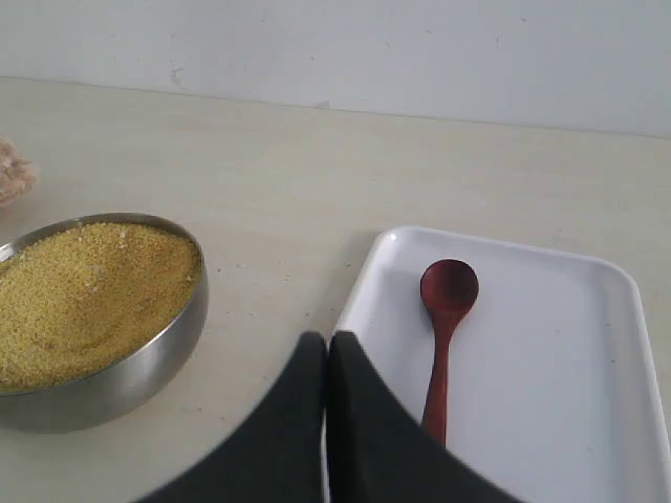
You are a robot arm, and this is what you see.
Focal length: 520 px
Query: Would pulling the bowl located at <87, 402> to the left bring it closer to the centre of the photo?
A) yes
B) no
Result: B
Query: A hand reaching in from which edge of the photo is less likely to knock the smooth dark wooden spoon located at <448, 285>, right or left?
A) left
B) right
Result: A
